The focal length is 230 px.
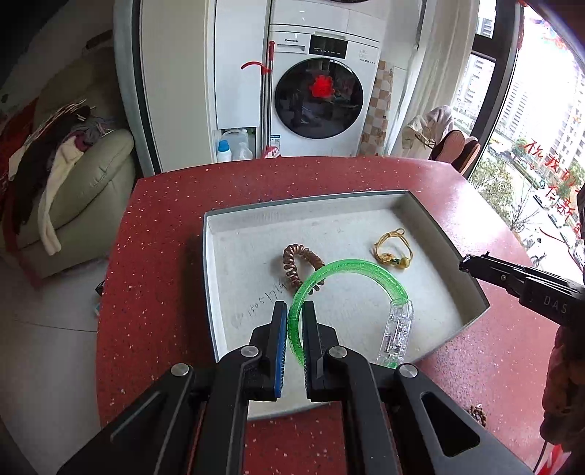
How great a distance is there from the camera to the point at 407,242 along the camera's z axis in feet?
0.872

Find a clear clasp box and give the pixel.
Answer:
(397, 334)

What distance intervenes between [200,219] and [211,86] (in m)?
0.911

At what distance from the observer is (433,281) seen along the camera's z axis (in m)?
0.244

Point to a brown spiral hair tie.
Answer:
(300, 265)

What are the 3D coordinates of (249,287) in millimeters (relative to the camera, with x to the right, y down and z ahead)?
(-46, 38, 221)

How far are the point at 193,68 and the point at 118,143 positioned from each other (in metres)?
0.409

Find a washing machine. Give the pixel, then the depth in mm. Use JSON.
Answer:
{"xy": [322, 95], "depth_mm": 991}

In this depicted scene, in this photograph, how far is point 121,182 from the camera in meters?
0.656

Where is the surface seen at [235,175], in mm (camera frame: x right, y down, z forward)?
(-98, -124, 351)

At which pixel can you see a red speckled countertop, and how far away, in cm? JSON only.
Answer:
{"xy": [165, 227], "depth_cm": 26.9}

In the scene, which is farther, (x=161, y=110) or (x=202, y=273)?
(x=161, y=110)

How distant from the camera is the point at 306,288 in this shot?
0.129m

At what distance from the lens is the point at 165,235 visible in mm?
260

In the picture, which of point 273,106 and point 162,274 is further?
point 273,106

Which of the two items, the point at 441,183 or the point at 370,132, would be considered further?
the point at 370,132

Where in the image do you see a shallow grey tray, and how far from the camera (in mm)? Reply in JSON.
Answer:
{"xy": [219, 234], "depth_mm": 259}

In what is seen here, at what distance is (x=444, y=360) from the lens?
18.4 centimetres

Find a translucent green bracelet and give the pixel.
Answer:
(351,269)

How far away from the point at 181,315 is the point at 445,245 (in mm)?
329

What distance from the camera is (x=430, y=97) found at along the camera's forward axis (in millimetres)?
850

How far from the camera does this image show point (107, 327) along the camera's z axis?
0.568 ft

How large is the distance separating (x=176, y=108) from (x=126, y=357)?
2.934ft
